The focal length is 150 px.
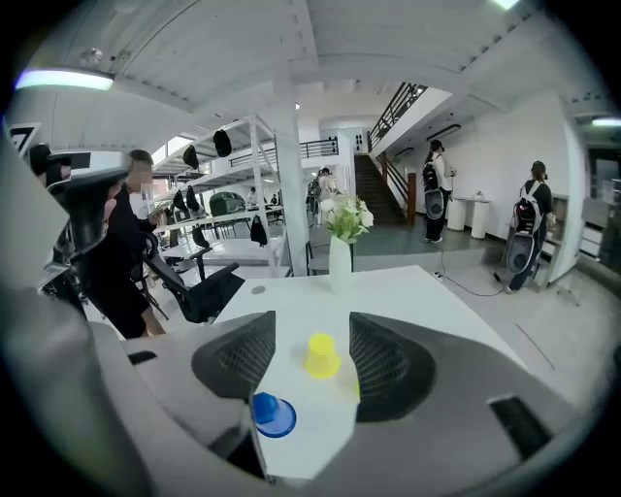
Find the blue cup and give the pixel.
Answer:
(273, 416)

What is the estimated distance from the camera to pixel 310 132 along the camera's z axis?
17.931 ft

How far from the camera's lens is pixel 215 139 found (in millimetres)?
974

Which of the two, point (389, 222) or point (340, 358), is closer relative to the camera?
point (340, 358)

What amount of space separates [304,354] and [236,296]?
1.195 ft

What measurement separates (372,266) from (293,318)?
176.1 centimetres

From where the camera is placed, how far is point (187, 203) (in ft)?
3.981

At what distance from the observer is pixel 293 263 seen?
73.42 inches

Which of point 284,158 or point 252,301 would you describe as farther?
point 284,158

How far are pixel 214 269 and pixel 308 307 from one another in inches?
95.70

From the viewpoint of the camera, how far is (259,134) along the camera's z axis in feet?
4.322

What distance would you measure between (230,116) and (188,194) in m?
5.320

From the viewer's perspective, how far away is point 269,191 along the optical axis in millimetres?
6075

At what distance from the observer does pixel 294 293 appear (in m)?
0.518

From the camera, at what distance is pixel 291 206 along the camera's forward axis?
64.38 inches

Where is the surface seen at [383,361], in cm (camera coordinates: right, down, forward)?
(3.6, 6.1, 6.0)

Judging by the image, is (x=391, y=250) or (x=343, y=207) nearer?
(x=343, y=207)

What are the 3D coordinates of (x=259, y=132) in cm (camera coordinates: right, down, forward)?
(-56.8, -117.4, 126.9)
